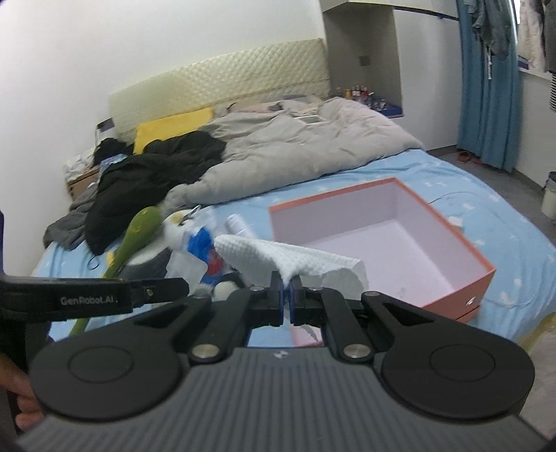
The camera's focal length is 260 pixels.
please estimate depth for pixel column 478, row 300
Report lengths in meters.
Around 0.302 meters.

How far are pixel column 312, row 271 and pixel column 135, row 134 from each other, in meters?
It comes to 2.135 meters.

How far into the scene is pixel column 419, row 257, counting from the camera, in meters?
Around 0.486 meters.

What distance is pixel column 135, row 134 from the camera at, in meters?
It's about 1.765 meters away.

the depth at pixel column 187, row 136, in meters?
1.079 meters or so.

At what distance from the camera does pixel column 336, row 227 appear, in meters?
It's roughly 0.599 meters from the lens.

distance camera pixel column 312, row 271
Report lengths in meters.
Around 0.130 meters.

